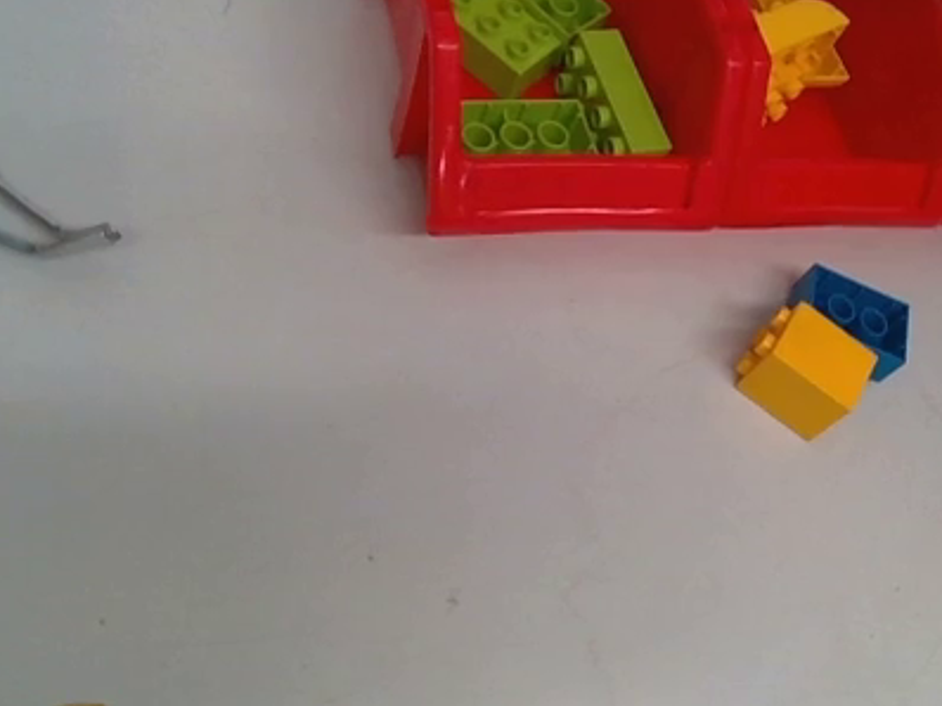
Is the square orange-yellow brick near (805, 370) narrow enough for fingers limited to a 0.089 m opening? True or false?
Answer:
true
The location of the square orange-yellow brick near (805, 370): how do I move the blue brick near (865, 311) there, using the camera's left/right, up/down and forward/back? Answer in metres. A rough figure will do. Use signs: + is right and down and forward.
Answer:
[-0.03, 0.03, -0.04]
